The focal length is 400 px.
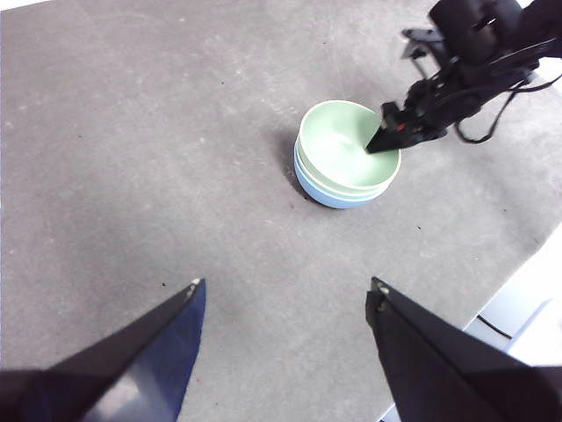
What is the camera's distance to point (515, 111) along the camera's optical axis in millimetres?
767

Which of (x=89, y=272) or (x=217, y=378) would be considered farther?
(x=89, y=272)

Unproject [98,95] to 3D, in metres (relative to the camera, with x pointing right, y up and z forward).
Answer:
(-0.273, 0.168, 0.580)

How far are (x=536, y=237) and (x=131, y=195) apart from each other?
1.922ft

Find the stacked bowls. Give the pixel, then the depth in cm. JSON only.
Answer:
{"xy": [338, 149], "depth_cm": 59.1}

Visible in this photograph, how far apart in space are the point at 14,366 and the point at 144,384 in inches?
15.50

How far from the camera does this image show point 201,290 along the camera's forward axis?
4.83 inches

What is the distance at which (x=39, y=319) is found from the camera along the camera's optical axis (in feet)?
1.345

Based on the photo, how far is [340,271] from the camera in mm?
508

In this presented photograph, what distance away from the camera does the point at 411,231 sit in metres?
0.566

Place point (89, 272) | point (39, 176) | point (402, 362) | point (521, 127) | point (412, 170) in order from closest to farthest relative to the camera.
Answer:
point (402, 362) < point (89, 272) < point (39, 176) < point (412, 170) < point (521, 127)

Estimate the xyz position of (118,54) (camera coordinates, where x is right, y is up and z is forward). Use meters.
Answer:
(-0.267, 0.249, 0.633)

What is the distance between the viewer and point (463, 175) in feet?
2.128

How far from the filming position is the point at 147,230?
0.485 meters

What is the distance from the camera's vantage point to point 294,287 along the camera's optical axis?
1.586ft

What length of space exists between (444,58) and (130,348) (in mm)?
452

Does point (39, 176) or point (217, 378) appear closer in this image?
point (217, 378)

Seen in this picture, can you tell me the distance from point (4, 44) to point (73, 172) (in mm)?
269
